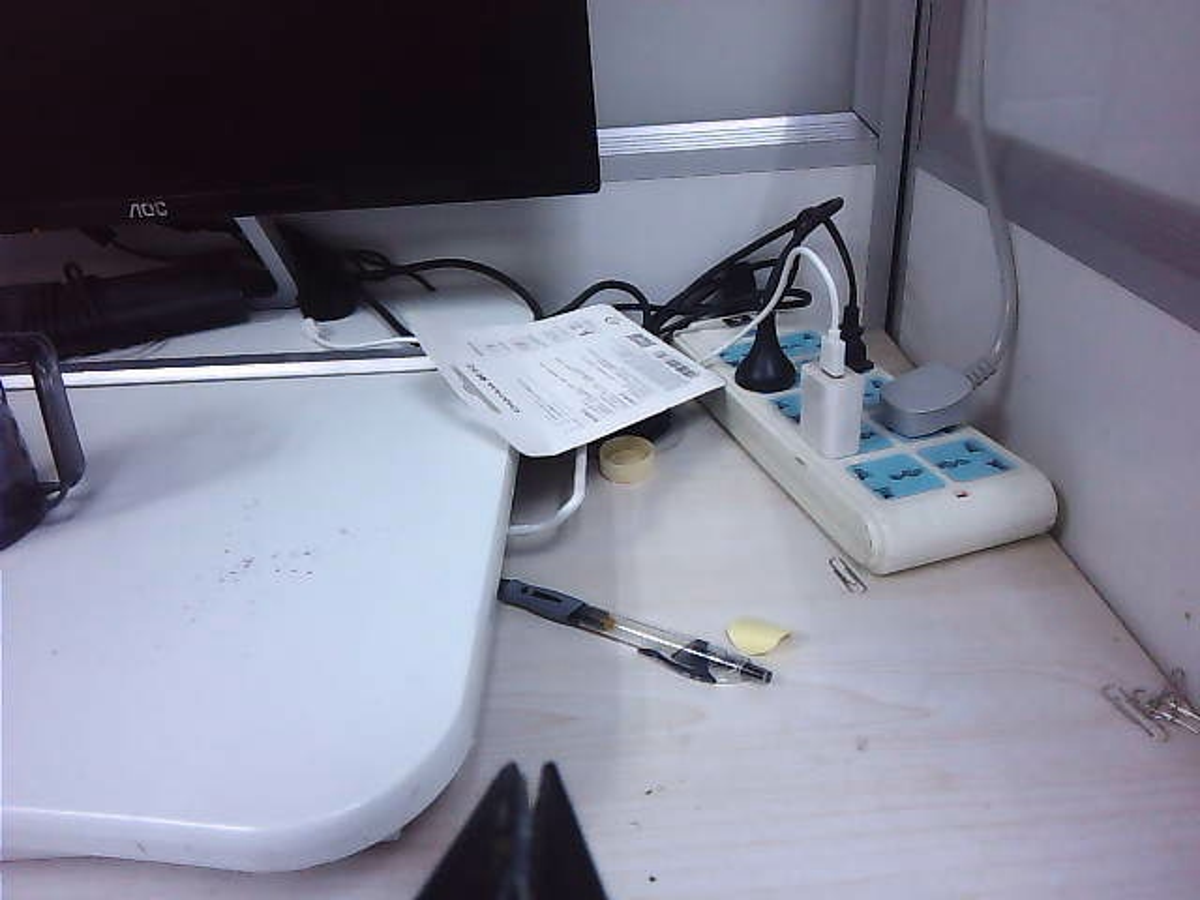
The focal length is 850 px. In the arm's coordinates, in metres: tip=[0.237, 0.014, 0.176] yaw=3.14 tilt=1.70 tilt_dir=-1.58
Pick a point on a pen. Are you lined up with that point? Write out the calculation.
Pen: pixel (629, 630)
Spot straight below the gripper: below the image
Gap right in the image ≈ 0.001 m
Gap up in the image ≈ 0.238 m
Image right, in the arm's axes = (cos(yaw), sin(yaw)) = (cos(3.14), sin(3.14)) = (-1.000, 0.002)
Image up, in the arm's axes = (-sin(yaw), cos(yaw)) = (-0.002, -1.000)
Move = gap right × image right + gap up × image up = 0.001 × (-1.000, 0.002) + 0.238 × (-0.002, -1.000) = (-0.001, -0.238) m
New position = tip + move = (0.237, 0.014) + (-0.001, -0.238) = (0.236, -0.224) m
Distance to move = √((-0.001)² + (-0.238)²) = 0.238 m
Lined up (within 0.02 m)? 0.238 ≥ 0.02, so no
